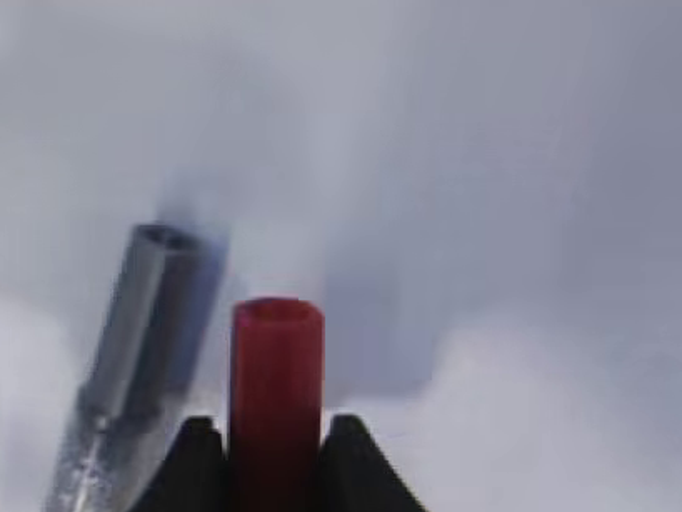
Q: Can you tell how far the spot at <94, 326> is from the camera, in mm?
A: It's roughly 137 mm from the lens.
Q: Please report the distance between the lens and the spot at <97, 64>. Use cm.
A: Somewhere near 12.4 cm.
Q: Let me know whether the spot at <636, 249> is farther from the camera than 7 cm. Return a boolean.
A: true
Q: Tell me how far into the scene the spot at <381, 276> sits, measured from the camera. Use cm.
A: Looks like 13.6 cm.
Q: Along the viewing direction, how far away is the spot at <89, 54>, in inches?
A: Close to 4.9 in.
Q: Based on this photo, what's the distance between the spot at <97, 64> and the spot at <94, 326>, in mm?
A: I'd say 44 mm.
